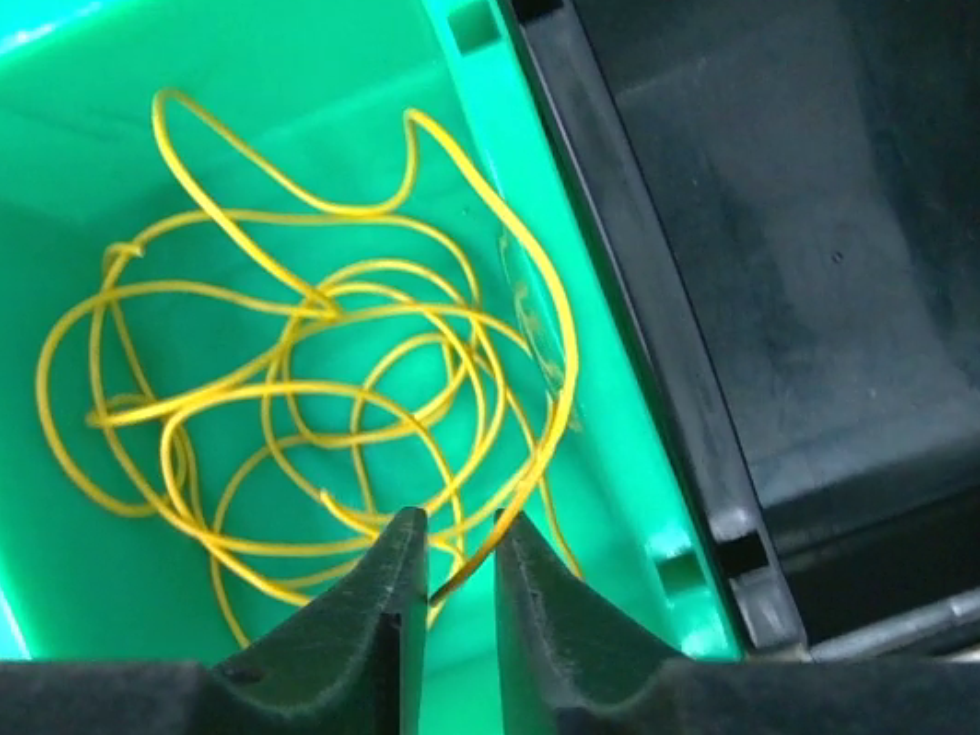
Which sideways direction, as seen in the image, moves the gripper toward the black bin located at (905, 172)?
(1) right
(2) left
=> 1
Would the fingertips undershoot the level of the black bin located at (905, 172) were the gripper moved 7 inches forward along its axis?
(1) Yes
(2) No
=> 2
